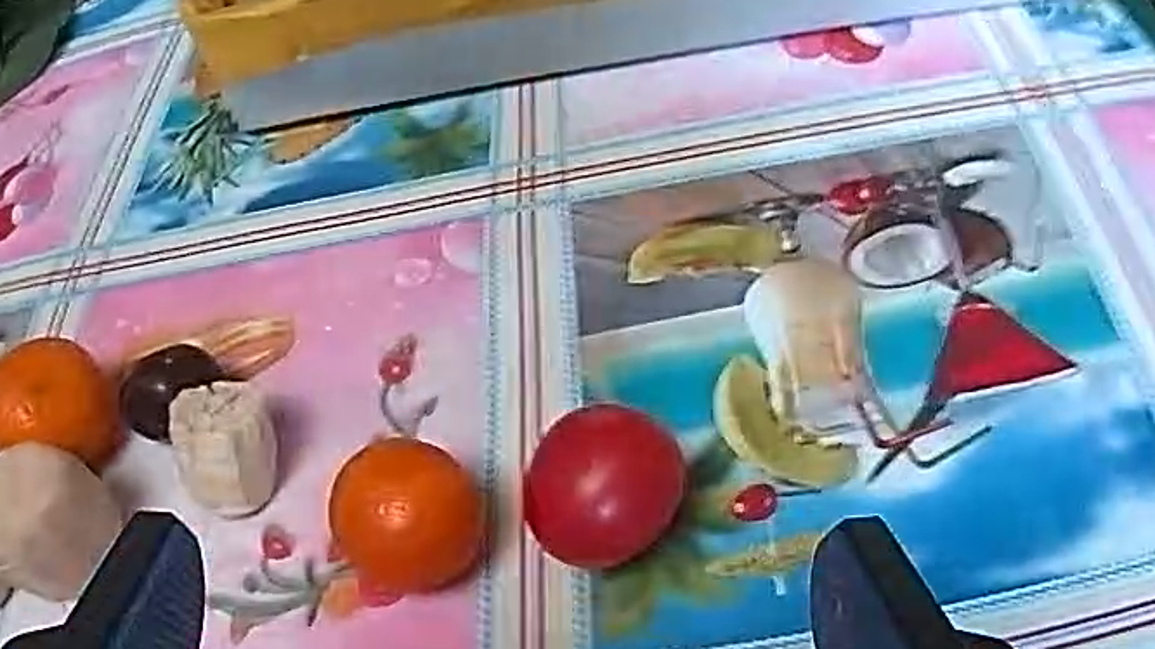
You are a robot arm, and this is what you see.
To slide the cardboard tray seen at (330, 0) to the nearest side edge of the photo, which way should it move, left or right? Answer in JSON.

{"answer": "left"}

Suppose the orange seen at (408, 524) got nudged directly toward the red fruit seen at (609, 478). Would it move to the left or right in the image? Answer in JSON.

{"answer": "right"}

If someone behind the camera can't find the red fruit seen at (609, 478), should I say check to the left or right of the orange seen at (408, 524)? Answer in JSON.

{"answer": "right"}

